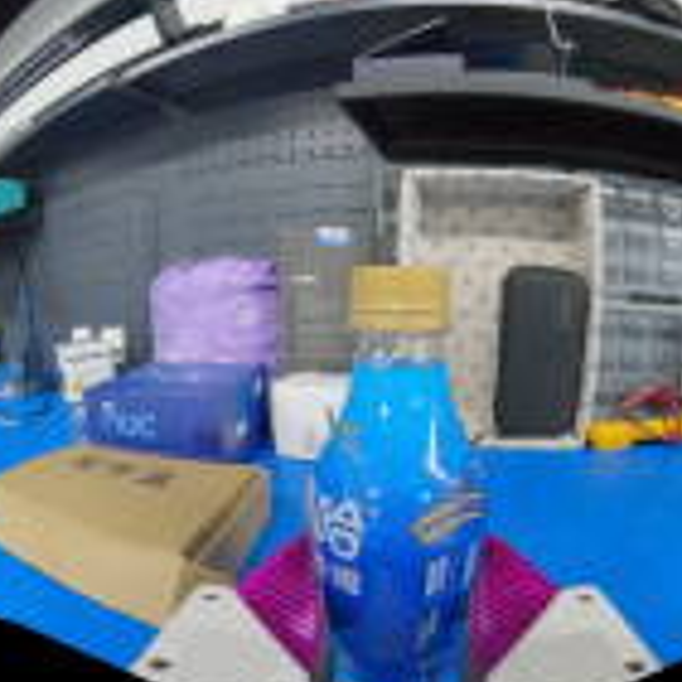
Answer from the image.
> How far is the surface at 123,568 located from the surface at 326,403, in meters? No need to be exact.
about 0.31 m
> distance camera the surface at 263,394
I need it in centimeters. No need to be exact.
about 57 cm
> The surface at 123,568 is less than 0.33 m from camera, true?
yes
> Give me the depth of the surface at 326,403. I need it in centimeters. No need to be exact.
about 49 cm
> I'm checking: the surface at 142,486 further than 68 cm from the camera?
no
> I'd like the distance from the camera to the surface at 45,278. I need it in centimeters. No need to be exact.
about 106 cm
